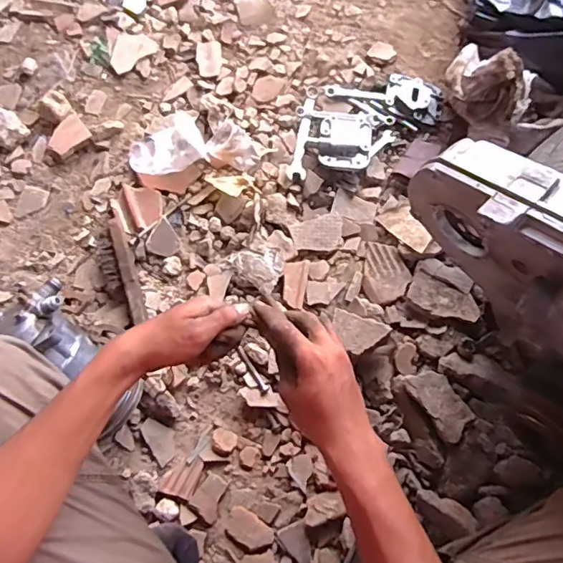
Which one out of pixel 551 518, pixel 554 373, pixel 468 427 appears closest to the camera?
pixel 551 518

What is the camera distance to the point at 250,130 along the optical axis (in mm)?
950

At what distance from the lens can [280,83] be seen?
0.986 meters

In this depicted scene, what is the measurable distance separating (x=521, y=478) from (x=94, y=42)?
104.8cm

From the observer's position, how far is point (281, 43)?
1.018m

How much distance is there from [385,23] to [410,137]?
0.845 ft

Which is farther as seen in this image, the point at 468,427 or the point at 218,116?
the point at 218,116

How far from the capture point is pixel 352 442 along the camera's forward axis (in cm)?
45.8

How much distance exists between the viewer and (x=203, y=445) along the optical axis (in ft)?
2.577

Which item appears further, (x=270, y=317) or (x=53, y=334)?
(x=53, y=334)

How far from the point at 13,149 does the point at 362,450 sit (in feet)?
2.641

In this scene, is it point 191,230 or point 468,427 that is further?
point 191,230

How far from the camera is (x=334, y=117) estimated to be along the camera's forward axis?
93.8 cm

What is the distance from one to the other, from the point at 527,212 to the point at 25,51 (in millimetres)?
943

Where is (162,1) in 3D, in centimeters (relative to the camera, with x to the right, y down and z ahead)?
(-23.6, -55.4, 102.8)

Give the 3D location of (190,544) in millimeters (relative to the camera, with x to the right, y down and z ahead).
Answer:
(-126, 363, 720)

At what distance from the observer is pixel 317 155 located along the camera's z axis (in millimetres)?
917

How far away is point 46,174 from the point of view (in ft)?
2.963

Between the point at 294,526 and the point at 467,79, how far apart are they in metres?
0.753

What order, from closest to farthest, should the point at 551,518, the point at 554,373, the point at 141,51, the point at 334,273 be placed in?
the point at 551,518 → the point at 554,373 → the point at 334,273 → the point at 141,51

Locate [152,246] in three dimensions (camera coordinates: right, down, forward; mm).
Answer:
(-216, -58, 870)

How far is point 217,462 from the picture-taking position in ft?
2.571

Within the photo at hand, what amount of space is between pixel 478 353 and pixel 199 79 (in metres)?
0.701
